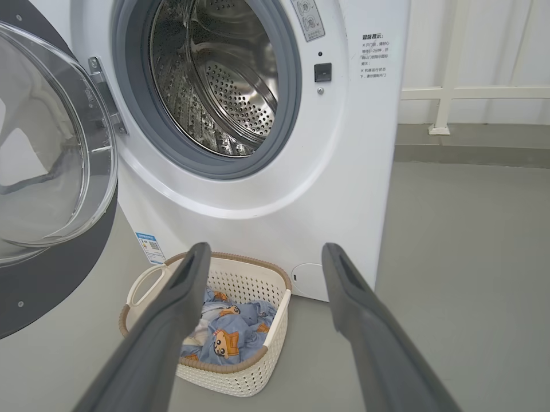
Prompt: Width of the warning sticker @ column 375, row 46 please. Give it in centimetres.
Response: 3.1 centimetres.

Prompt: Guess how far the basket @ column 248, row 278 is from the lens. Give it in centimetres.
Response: 57.0 centimetres.

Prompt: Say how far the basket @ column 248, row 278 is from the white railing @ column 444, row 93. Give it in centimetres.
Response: 93.9 centimetres.

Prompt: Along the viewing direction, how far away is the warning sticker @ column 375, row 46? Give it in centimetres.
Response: 29.9 centimetres.

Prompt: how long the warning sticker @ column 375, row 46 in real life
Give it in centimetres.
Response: 4.6 centimetres.

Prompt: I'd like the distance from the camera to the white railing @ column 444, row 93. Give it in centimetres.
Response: 95.2 centimetres.

